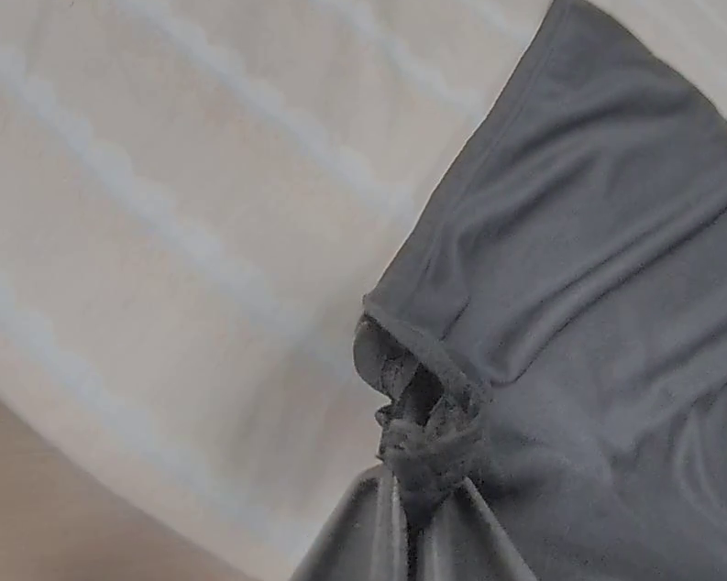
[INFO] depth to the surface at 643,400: 24.0 centimetres
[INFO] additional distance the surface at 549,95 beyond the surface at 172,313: 6.1 centimetres
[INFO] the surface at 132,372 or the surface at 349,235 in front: the surface at 132,372
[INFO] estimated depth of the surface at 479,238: 23.0 centimetres
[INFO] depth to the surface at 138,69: 21.6 centimetres
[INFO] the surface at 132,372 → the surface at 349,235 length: 11.5 centimetres
